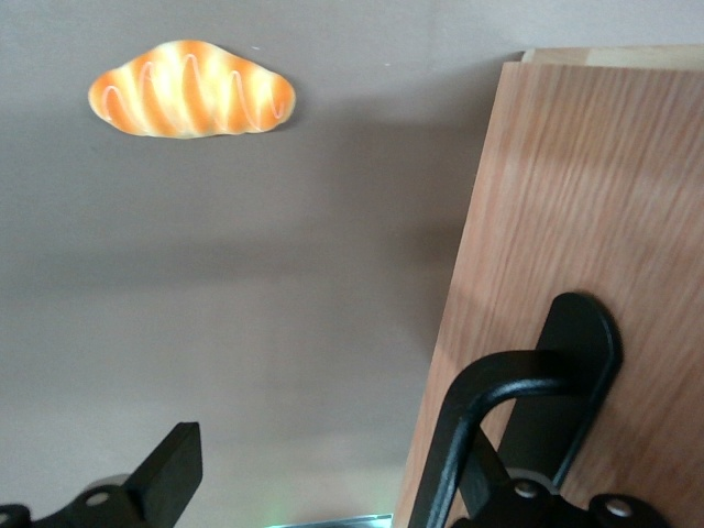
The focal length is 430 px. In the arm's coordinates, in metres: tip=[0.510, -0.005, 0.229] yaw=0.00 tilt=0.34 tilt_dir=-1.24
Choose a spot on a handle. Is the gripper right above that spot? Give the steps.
Handle: at (515, 376)
Going straight down, the gripper lands at: (308, 208)
Gap right in the image ≈ 0.057 m
Gap up in the image ≈ 0.035 m (measured in the arm's xy plane; from this camera angle, the point appears below the landing spot)
Image right, in the arm's axes = (cos(yaw), sin(yaw)) = (cos(0.00), sin(0.00)) = (1.000, 0.000)
Image up, in the arm's axes = (-sin(yaw), cos(yaw)) = (0.000, 1.000)
Move = gap right · image right + gap up · image up = 0.057 · (1.000, 0.000) + 0.035 · (0.000, 1.000) = (0.057, 0.035) m
Target = tip + move = (0.510, -0.005) + (0.057, 0.035) = (0.567, 0.030) m
Distance to move = √(0.057² + 0.035²) = 0.067 m
Lined up (within 0.02 m)? 0.067 ≥ 0.02, so no
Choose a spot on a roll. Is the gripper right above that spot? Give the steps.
Roll: at (190, 90)
Going straight down, the gripper lands at: (308, 208)
Gap right in the image ≈ -0.073 m
Gap up in the image ≈ 0.097 m
Image right, in the arm's axes = (cos(yaw), sin(yaw)) = (cos(0.00), sin(0.00)) = (1.000, 0.000)
Image up, in the arm's axes = (-sin(yaw), cos(yaw)) = (0.000, 1.000)
Move = gap right · image right + gap up · image up = -0.073 · (1.000, 0.000) + 0.097 · (0.000, 1.000) = (-0.073, 0.097) m
Target = tip + move = (0.510, -0.005) + (-0.073, 0.097) = (0.437, 0.092) m
Distance to move = √((-0.073)² + 0.097²) = 0.121 m
Lined up (within 0.02 m)? 0.121 ≥ 0.02, so no
